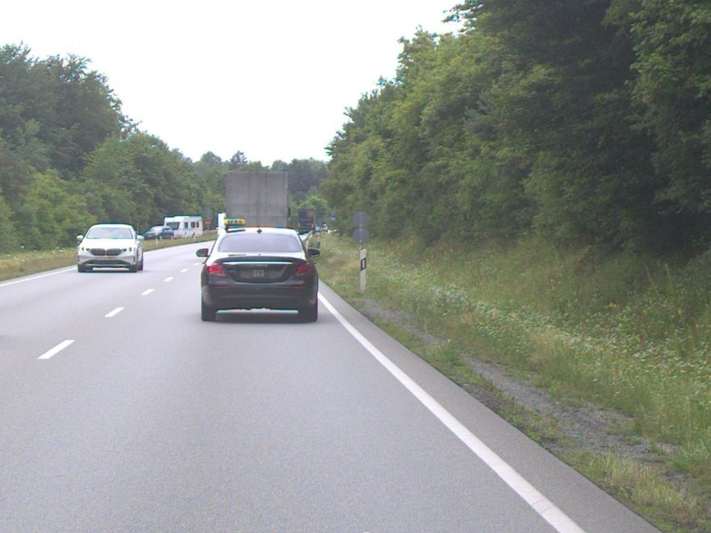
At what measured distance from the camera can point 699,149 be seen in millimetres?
34561

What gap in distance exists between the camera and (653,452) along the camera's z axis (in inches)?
648

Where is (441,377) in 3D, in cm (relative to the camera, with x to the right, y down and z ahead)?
(85, 110, 2299)

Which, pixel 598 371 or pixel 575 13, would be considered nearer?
pixel 598 371

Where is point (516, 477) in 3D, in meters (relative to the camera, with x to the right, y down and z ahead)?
(0.97, 1.27, 14.12)

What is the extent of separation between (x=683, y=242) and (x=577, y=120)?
108 inches

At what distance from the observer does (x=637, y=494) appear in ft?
43.4

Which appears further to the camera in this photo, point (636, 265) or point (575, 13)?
point (636, 265)

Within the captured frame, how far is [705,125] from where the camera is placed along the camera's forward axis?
3318cm

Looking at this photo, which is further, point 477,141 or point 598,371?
point 477,141

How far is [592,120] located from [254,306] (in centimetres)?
759

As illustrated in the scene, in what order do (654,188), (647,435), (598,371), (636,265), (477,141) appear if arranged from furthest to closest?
(477,141) > (636,265) > (654,188) > (598,371) > (647,435)

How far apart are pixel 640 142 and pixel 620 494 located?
23.7 meters

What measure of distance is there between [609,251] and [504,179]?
20.7 meters

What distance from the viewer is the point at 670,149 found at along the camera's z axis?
36114mm

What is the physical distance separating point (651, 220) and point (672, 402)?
69.7 ft

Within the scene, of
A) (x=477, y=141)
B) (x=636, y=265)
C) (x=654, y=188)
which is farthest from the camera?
(x=477, y=141)

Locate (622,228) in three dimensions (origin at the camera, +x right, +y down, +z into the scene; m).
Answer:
(4.97, -0.71, 43.55)

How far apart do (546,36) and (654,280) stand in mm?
4482

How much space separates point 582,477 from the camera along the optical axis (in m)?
14.1

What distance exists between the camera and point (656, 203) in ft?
119

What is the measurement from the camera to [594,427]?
60.4 ft

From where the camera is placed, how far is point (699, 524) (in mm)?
11955
